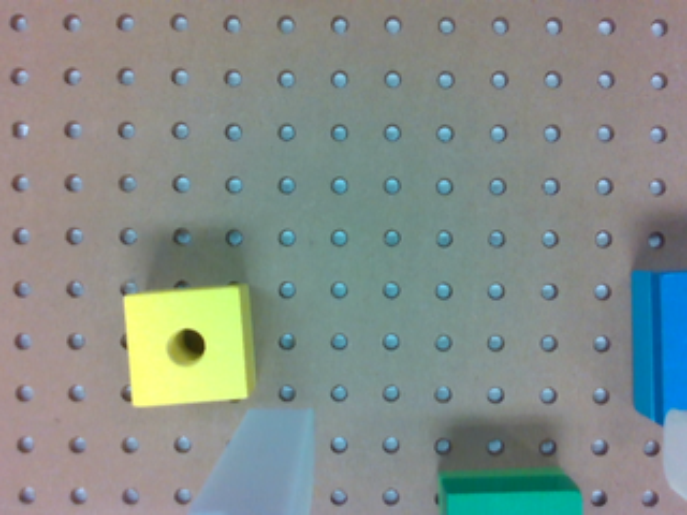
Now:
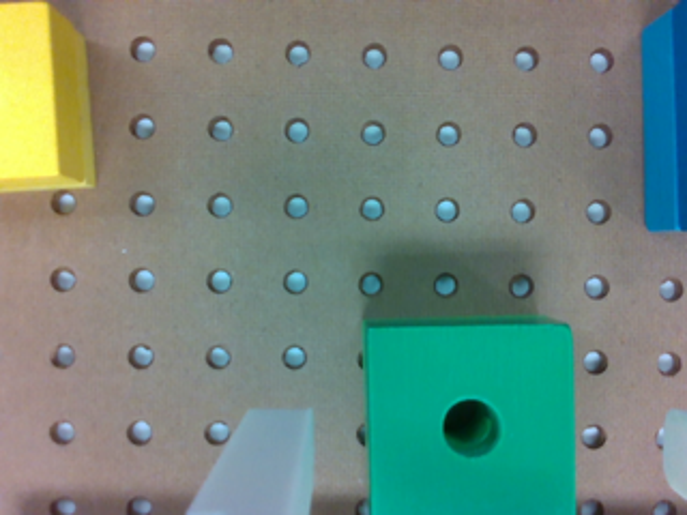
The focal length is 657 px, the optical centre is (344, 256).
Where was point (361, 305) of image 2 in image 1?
[436, 461]
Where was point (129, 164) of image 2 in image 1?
[279, 367]
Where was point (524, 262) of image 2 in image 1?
[550, 431]
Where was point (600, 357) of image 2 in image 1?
[601, 493]
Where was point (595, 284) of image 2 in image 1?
[599, 443]
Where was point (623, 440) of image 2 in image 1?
out of view
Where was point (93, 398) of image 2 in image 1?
out of view
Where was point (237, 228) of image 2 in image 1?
[351, 409]
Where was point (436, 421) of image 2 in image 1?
out of view
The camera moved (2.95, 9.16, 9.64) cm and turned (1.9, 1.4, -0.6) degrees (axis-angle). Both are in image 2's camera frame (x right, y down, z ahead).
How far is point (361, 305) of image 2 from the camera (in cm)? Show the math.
In image 1: (436, 461)
Lens distortion: small
With the camera's turn undone = (436, 461) rotated by (-1.9, -1.4, 0.6) degrees = (418, 485)
Parallax in y = 485 - 305 = 180 px
Pixels from centre = 485 - 256 = 229 px
Depth = (focal length * move down - pixels from centre * move ahead) / parallax = (657 * 9.16 - 229 * 9.64) / 180 = (6018.12 - 2207.56) / 180 = 3810.56 / 180 = 21.2 cm
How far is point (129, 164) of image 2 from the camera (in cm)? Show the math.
In image 1: (279, 367)
Lens distortion: small
With the camera's turn undone = (279, 367) rotated by (-1.9, -1.4, 0.6) degrees = (261, 389)
Parallax in y = 389 - 164 = 225 px
Pixels from centre = 389 - 256 = 133 px
Depth = (focal length * move down - pixels from centre * move ahead) / parallax = (657 * 9.16 - 133 * 9.64) / 225 = (6018.12 - 1282.12) / 225 = 4736 / 225 = 21.0 cm
